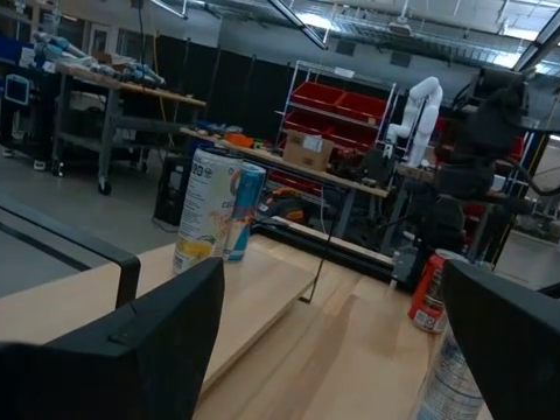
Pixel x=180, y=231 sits 0.46m from the camera.
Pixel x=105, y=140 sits 3.45m from the camera.
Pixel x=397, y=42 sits 4.61m from the camera.
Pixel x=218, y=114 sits 4.45m from the camera.
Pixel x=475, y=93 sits 0.53m from the camera.
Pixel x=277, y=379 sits 0.40m from the camera.
